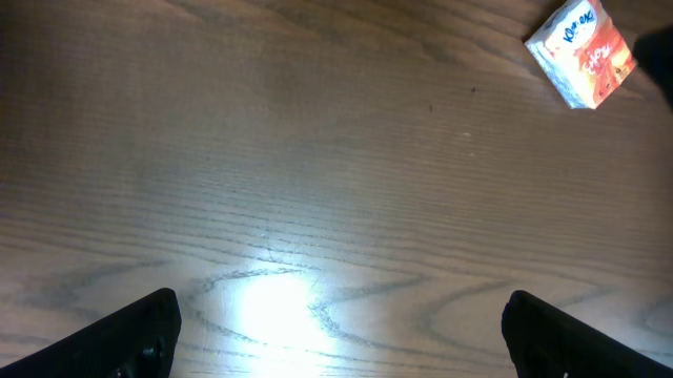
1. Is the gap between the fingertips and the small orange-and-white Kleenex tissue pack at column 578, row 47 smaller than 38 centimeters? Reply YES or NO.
YES
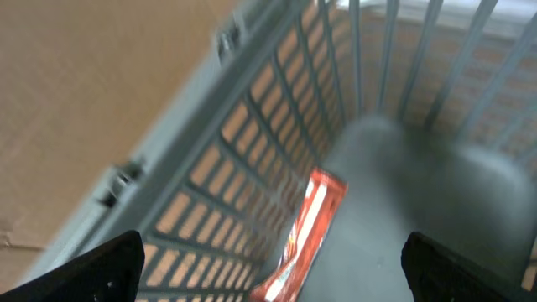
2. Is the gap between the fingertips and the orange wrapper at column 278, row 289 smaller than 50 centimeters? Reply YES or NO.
YES
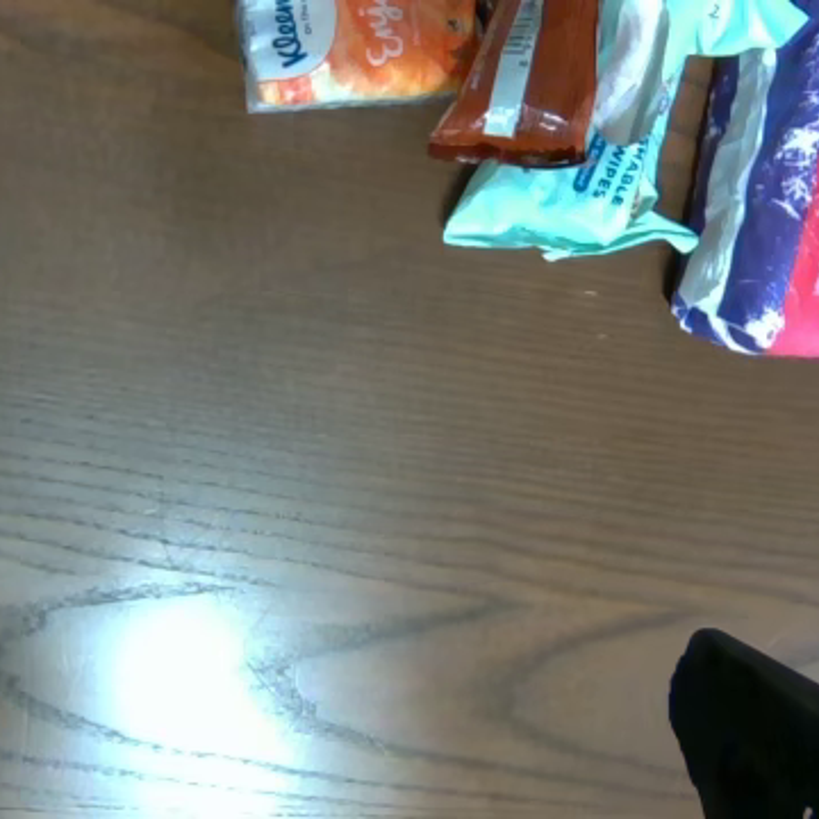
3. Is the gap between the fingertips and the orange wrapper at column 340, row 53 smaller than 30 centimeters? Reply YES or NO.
YES
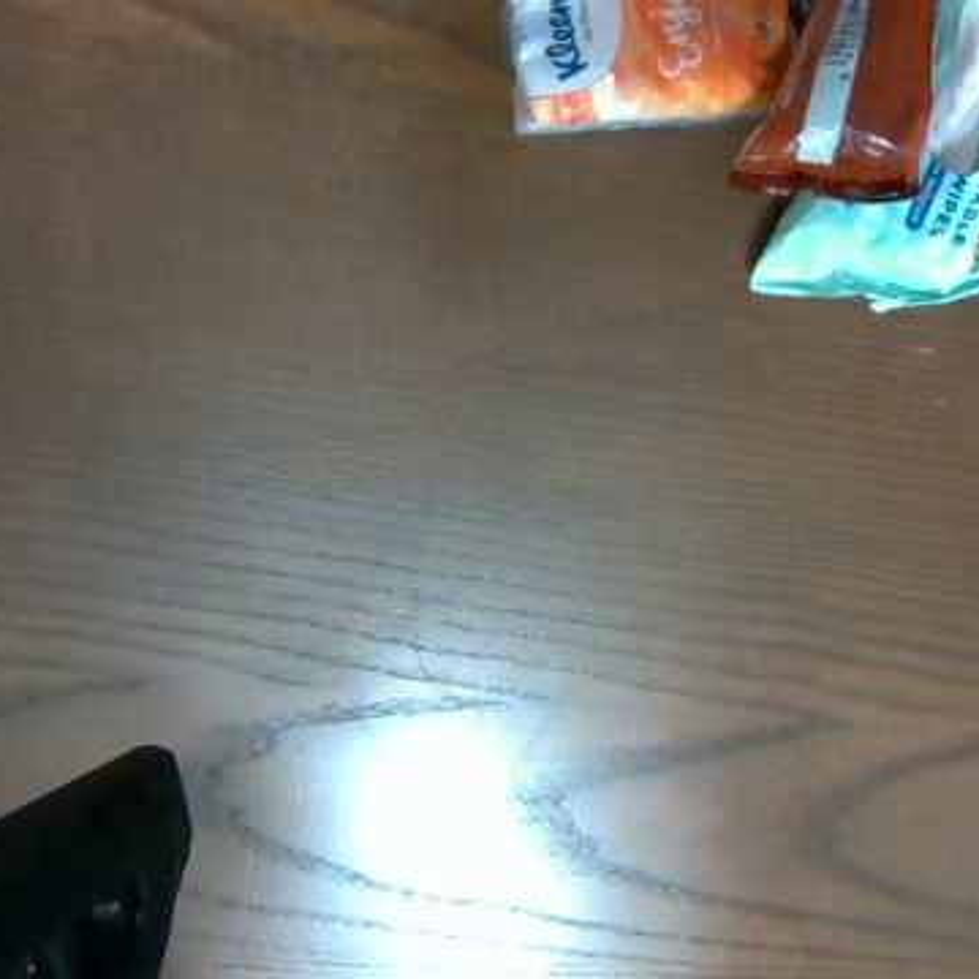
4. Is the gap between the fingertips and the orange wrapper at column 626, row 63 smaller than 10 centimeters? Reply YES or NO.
NO
